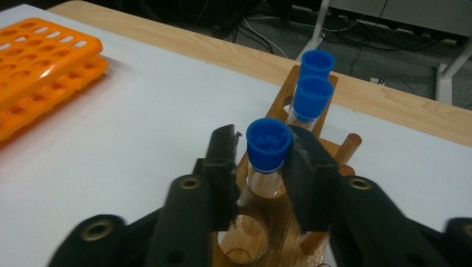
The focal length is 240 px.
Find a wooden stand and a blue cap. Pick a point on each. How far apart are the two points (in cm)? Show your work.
Wooden stand: at (273, 251), depth ≈ 8.8 cm
Blue cap: at (267, 134), depth ≈ 8.0 cm
Gap in the image plane ≈ 4.3 cm
Depth gap = 8.8 - 8.0 = 0.8 cm
Straight-line distance = sqrt(gap in the image plane^2 + depth gap^2) = sqrt(4.3^2 + 0.8^2) = 4.4 cm
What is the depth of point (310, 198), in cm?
7.1
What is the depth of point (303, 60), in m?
0.124
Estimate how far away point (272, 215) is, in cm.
9.5
